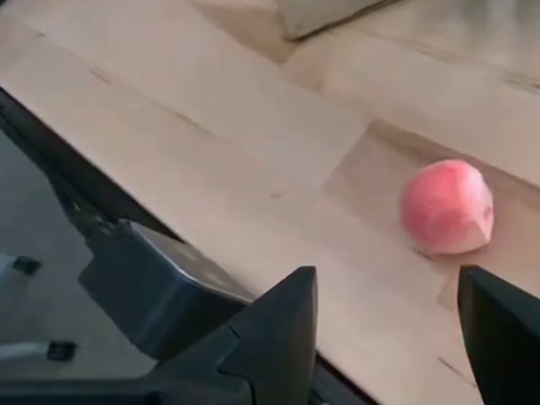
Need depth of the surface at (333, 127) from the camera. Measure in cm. approx. 21.0 centimetres
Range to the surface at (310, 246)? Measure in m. approx. 0.187 metres
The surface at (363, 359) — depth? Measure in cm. approx. 15.5 centimetres
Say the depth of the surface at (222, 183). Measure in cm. approx. 22.8 centimetres
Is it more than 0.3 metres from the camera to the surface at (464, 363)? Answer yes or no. no
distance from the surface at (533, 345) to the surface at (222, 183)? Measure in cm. approx. 17.8 centimetres
